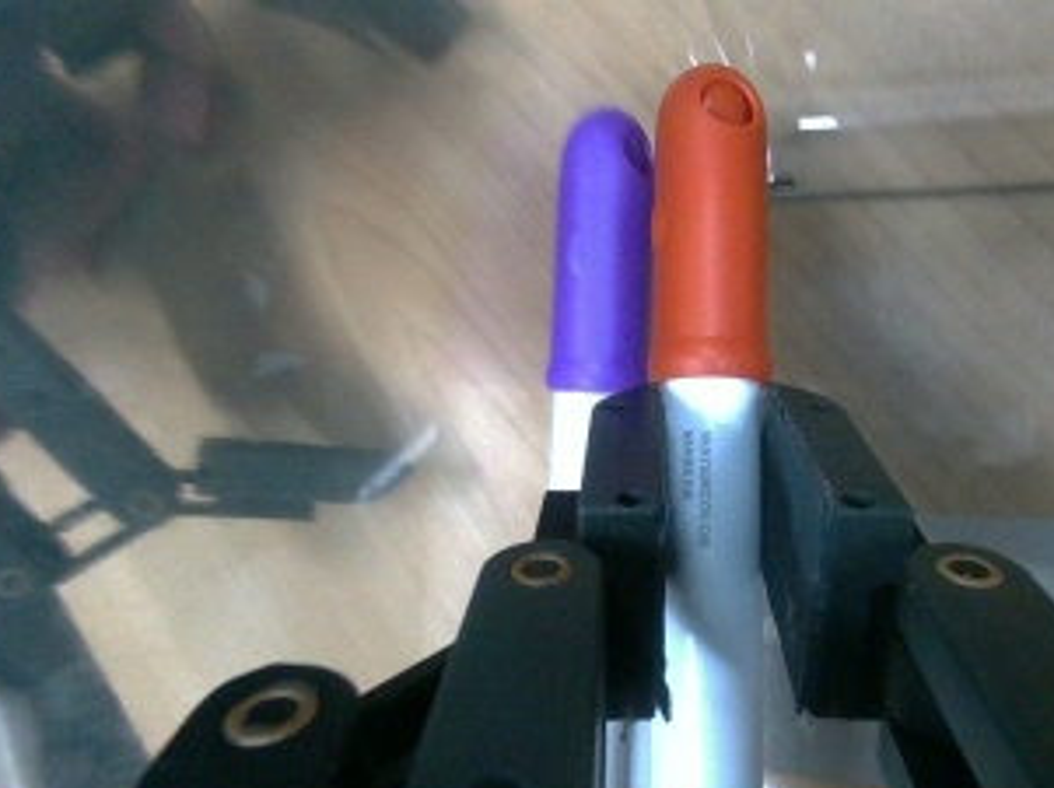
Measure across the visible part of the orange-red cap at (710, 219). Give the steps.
Real size ≈ 3.9 cm
Edges: (710, 68), (710, 372)
Size in the image = 372 − 68 = 304 px
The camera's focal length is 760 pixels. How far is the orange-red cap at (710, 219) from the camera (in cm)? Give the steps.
Distance from the camera = focal length × real size / size in the image = 760 × 3.9 / 304 = 9.8 cm
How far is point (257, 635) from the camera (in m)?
0.189
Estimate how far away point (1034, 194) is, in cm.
13.7
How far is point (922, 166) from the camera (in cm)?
14.3
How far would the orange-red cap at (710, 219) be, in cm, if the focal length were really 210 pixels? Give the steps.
Distance from the camera = focal length × real size / size in the image = 210 × 3.9 / 304 = 2.7 cm
